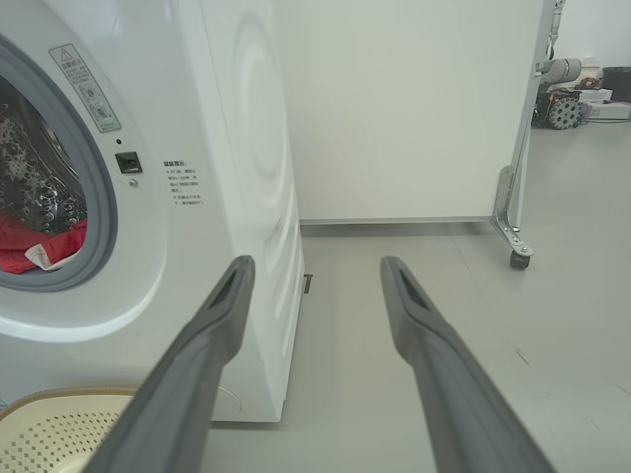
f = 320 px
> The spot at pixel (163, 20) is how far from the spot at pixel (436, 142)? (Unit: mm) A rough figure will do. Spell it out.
seven hundred seventy-eight millimetres
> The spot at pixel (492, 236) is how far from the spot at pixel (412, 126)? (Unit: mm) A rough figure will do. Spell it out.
four hundred forty-seven millimetres
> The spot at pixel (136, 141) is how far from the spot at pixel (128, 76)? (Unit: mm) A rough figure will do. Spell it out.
fifty-nine millimetres
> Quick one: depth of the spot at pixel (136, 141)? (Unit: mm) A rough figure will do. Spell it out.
three hundred six millimetres
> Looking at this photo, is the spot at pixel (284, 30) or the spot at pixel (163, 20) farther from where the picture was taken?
the spot at pixel (284, 30)
